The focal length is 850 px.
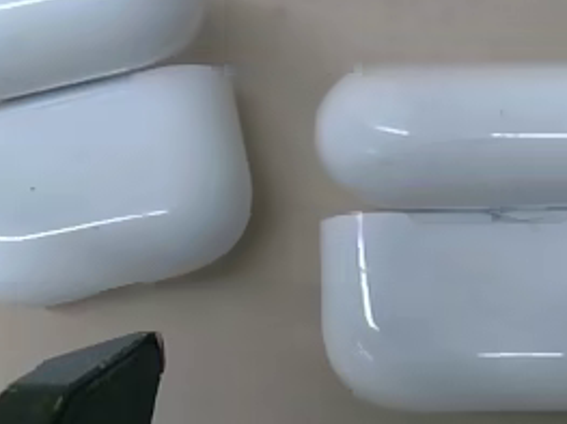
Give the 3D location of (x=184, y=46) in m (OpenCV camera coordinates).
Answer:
(-0.015, -0.025, 0.133)

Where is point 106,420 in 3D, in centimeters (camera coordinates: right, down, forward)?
(-1.7, 2.0, 8.3)

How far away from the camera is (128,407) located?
0.09 metres

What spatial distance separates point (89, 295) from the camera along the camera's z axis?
131 millimetres

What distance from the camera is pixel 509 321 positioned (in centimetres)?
11.6

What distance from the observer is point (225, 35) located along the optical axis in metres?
0.15

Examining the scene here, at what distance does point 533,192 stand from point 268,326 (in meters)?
0.05

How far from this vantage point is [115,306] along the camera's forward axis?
13.7 cm

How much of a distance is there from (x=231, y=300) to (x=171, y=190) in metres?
0.02

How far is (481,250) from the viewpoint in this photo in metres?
0.12

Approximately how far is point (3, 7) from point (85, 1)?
0.01m

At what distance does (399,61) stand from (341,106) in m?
0.03

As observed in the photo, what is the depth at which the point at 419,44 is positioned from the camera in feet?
0.47

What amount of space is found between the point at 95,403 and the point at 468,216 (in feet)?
0.20

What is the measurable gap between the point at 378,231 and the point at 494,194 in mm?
17

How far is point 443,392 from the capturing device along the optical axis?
0.382ft

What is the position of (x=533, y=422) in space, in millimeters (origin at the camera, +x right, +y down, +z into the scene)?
(39, 33, 126)

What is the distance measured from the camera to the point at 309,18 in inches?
5.78
